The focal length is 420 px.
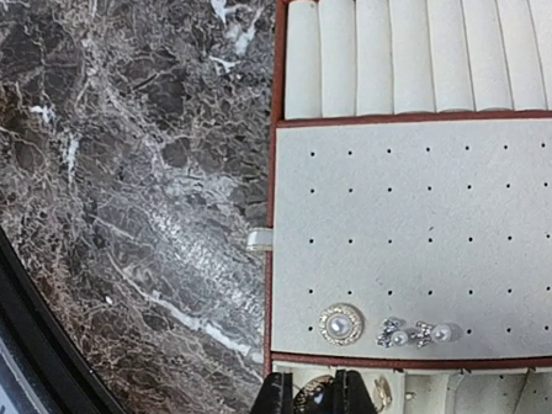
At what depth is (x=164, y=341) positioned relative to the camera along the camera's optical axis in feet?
0.658

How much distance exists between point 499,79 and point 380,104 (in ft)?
0.157

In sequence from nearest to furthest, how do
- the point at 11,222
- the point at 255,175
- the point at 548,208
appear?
the point at 548,208
the point at 255,175
the point at 11,222

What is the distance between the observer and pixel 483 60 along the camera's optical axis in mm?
141

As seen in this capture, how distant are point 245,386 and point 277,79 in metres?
0.137

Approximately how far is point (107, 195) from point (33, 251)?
0.074 m

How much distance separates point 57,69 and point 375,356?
25.7cm

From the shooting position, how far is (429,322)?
139 mm

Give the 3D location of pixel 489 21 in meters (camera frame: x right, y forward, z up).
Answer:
(0.084, 0.141, 0.073)

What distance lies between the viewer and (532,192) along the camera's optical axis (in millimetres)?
130

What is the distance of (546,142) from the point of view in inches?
5.09

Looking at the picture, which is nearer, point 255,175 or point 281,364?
point 281,364

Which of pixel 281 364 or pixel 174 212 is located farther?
pixel 174 212

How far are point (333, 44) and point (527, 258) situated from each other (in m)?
0.112

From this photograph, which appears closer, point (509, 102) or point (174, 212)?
point (509, 102)

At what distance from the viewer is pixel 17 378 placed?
0.234 metres

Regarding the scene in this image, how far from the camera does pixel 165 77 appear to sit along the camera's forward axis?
0.707 feet

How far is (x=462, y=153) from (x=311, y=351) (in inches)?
3.60

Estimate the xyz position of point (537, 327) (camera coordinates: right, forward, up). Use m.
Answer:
(0.091, 0.125, -0.044)

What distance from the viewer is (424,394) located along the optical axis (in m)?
0.151

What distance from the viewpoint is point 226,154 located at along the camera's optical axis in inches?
7.79

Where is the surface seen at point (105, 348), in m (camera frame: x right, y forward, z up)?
(-0.095, 0.213, -0.079)

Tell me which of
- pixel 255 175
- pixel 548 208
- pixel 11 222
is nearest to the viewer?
pixel 548 208
